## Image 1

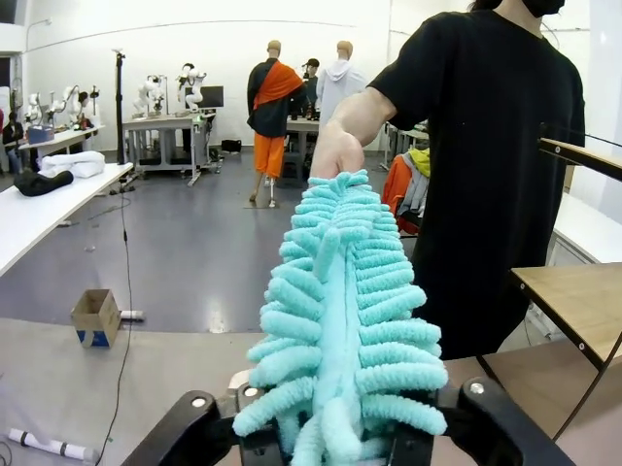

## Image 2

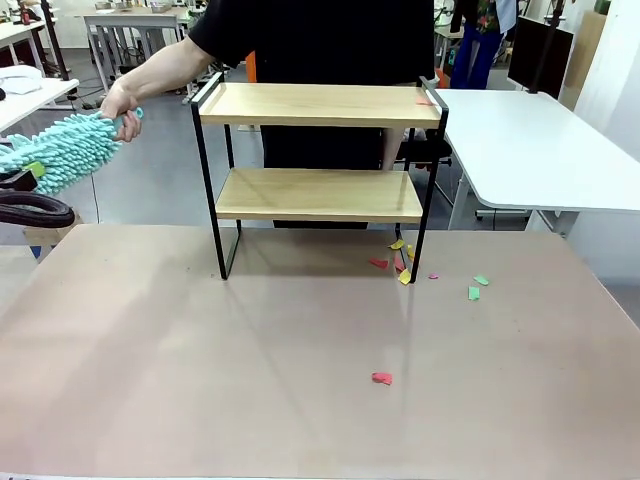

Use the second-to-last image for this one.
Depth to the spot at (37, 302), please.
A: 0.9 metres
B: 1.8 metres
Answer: B
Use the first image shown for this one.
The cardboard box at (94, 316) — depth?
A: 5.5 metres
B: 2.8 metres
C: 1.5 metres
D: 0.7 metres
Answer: C
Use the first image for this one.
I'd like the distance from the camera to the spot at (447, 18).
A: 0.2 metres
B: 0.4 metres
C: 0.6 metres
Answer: C
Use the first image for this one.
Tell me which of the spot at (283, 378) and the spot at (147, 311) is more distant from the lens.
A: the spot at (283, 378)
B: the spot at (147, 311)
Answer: B
